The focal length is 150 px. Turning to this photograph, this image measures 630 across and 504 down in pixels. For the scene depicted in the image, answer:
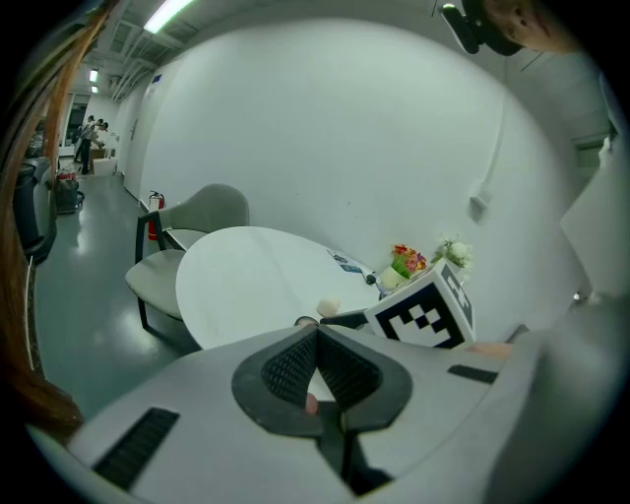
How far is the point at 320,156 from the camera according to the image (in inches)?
24.24

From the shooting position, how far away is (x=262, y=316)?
0.742 feet

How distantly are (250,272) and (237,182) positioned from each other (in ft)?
2.31

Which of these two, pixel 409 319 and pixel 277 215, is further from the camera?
pixel 277 215

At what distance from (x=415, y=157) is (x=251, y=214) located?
860 millimetres

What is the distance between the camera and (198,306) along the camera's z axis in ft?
0.59

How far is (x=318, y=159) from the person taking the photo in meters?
0.62

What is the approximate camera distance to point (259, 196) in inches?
29.23

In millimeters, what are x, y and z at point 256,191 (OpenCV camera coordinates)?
(-315, -324, 741)

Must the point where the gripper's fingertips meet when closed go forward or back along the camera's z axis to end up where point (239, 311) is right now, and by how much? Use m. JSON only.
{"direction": "forward", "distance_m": 0.102}

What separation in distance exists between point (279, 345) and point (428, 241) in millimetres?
737

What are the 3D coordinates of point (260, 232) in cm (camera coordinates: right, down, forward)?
(-18.7, -6.4, 49.1)

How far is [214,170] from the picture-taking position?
788mm

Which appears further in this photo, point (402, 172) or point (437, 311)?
point (402, 172)

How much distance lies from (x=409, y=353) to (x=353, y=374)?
0.03 metres

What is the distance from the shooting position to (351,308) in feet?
1.17

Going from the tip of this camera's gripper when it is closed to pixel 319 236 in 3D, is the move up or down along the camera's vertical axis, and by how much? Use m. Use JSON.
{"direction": "up", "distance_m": 0.124}

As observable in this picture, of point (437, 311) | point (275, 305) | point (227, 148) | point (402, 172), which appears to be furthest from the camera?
point (227, 148)

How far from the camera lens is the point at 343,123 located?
0.55m

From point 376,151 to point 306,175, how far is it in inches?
13.17

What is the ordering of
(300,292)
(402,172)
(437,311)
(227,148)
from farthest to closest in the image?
(227,148)
(402,172)
(300,292)
(437,311)

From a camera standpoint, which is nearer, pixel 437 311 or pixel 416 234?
pixel 437 311

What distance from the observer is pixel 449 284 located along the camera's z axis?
0.09 metres

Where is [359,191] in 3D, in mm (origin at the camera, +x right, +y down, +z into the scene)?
(198, -264, 613)

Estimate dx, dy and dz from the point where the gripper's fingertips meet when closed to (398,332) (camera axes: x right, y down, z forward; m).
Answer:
(0.057, 0.010, -0.011)

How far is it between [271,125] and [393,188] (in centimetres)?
69.4

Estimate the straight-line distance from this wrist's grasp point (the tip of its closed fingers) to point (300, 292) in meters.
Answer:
0.22
